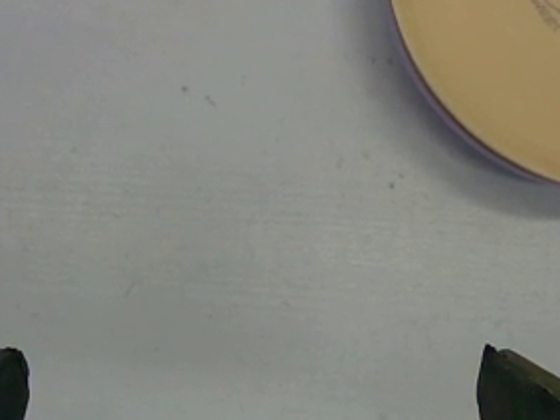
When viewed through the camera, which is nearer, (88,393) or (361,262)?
(88,393)

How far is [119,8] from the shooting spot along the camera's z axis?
1.157ft

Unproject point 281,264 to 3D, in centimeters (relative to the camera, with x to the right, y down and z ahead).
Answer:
(0.1, 2.4, 33.8)

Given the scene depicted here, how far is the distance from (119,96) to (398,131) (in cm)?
12.6

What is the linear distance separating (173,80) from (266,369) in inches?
5.27

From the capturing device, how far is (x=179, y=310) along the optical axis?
330mm

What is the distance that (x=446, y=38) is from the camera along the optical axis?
353mm

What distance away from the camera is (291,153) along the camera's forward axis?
0.348 meters

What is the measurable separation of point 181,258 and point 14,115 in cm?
9.5

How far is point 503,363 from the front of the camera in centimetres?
13.1

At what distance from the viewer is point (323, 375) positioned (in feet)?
1.085

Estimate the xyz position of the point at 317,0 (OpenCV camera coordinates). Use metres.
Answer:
(0.017, -0.095, 0.363)

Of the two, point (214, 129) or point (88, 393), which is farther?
point (214, 129)

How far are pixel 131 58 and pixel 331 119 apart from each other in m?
0.093

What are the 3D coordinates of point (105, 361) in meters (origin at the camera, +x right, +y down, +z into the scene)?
(-0.074, 0.064, 0.323)

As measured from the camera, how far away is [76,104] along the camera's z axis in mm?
343

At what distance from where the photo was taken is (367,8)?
1.197 ft

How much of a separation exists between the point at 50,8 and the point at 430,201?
0.189m

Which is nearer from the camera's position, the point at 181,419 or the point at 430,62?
the point at 181,419

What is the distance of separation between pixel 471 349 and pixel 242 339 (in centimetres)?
10.2

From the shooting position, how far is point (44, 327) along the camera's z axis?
323 millimetres
